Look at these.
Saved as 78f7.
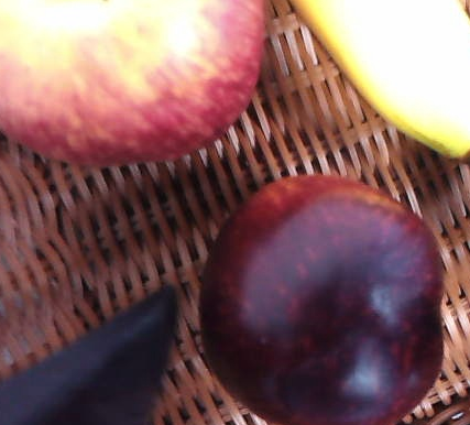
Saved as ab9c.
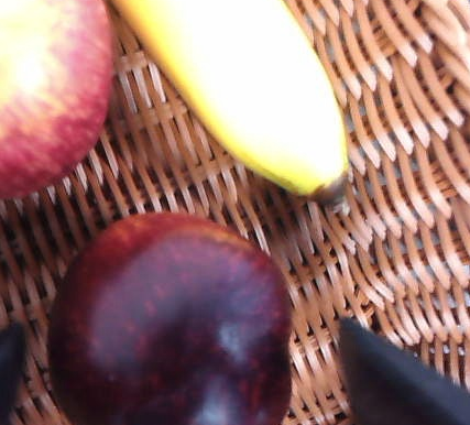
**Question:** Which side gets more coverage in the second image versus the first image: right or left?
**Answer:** right

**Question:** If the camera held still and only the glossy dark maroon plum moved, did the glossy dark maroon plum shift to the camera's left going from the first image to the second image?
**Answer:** yes

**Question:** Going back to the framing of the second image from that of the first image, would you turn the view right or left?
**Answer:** right

